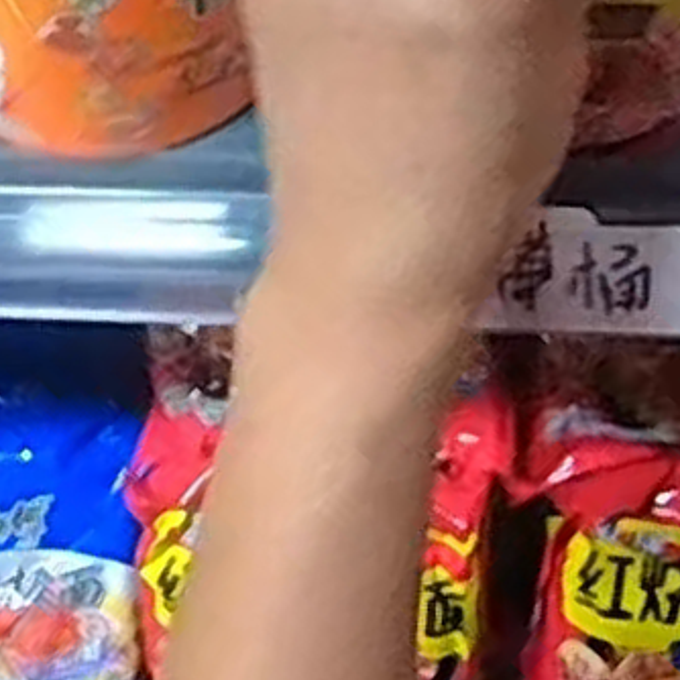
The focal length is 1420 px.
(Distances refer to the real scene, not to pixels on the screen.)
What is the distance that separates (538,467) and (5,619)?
0.261 m

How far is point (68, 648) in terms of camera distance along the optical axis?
67.1 cm

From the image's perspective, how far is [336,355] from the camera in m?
0.315

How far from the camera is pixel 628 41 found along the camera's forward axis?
37.5cm

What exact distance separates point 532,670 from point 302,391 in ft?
1.246

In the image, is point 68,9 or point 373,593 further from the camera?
point 68,9

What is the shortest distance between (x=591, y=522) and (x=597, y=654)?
6.4 centimetres

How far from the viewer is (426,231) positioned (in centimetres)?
29.8

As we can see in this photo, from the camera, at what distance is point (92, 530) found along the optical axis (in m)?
0.662

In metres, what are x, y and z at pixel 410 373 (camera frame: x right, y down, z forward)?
(0.015, 0.007, 0.314)

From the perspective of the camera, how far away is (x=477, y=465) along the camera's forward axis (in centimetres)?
59.1

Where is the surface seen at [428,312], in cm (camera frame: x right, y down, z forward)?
(1.9, -0.6, 31.0)

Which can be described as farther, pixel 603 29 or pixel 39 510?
pixel 39 510

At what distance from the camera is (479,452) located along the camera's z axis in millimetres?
592

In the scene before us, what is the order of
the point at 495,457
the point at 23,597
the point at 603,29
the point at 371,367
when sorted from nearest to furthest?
1. the point at 371,367
2. the point at 603,29
3. the point at 495,457
4. the point at 23,597

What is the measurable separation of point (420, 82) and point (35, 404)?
44.0 centimetres

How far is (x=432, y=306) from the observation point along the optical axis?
310 mm

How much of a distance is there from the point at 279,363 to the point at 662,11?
0.142 meters

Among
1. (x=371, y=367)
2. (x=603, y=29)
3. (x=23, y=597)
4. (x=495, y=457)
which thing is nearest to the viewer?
(x=371, y=367)

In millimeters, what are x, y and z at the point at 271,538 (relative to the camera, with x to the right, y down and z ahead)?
(-15, 44, 316)

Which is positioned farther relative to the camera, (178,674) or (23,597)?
(23,597)

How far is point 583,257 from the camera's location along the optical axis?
411 millimetres

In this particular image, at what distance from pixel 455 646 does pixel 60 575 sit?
7.40 inches
